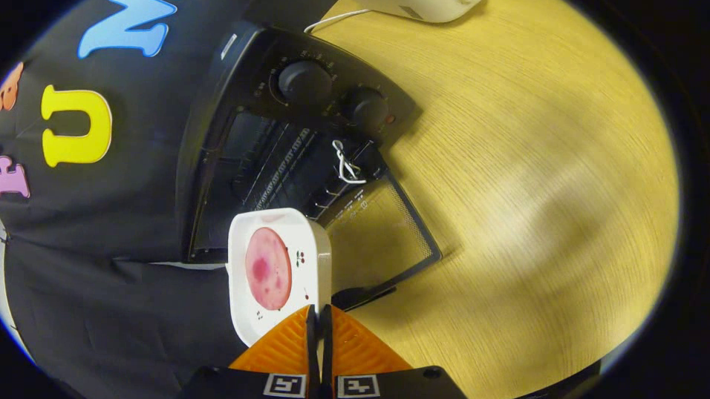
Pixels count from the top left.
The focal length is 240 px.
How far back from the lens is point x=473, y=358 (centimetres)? Point x=473, y=358 sits about 14.2 centimetres away.
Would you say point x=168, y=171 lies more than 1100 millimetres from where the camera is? no
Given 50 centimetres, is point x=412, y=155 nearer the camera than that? yes
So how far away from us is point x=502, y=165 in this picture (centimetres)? 17.2 centimetres.
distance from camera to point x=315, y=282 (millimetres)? 134 millimetres.
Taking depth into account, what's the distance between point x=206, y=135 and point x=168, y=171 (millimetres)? The distance is about 594 millimetres.
